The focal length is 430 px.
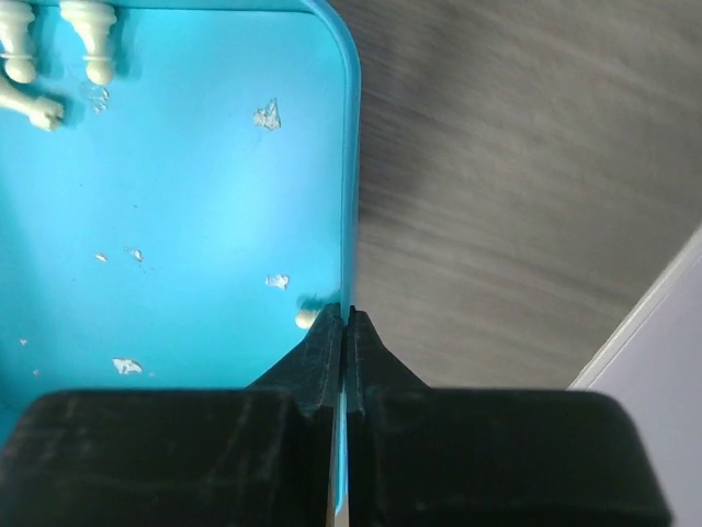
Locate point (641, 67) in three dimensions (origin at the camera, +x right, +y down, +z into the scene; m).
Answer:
(0.105, -0.071, 0.154)

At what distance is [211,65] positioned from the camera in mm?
149

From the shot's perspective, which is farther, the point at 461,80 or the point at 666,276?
the point at 666,276

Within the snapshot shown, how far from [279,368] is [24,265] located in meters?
0.161

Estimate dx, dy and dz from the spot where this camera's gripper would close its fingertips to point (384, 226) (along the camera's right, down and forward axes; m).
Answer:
(0.016, -0.034, 0.035)

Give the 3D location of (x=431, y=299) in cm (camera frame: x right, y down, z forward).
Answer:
(3.7, 1.7, 20.2)

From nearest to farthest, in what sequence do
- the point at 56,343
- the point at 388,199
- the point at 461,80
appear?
the point at 461,80
the point at 388,199
the point at 56,343

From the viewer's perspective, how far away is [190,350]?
20.3 centimetres

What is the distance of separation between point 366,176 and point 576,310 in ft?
0.395

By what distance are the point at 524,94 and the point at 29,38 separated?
0.175 m

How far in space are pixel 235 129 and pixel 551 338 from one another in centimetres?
17.5

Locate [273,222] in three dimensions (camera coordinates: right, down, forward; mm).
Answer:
(-32, -16, 174)

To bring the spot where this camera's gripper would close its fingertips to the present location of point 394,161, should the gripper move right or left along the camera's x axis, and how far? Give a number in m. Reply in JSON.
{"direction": "right", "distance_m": 0.019}

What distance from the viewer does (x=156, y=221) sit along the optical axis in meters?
0.176

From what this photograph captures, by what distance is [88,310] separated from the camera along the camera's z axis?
0.641ft

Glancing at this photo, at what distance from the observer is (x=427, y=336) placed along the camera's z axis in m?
0.212

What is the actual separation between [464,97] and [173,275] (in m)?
0.140

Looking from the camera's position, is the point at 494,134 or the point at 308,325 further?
the point at 308,325

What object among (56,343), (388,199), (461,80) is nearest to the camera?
(461,80)

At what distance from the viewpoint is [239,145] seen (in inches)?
6.33

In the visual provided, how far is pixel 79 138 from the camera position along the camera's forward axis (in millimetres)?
161

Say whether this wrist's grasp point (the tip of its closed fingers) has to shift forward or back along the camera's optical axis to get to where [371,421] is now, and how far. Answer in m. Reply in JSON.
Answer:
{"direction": "back", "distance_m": 0.109}

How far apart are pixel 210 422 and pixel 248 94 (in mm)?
143

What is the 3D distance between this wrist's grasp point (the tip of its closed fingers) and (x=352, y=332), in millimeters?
35

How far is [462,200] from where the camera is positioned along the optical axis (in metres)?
0.179

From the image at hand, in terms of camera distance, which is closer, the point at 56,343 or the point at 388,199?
the point at 388,199

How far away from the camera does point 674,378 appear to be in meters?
0.193
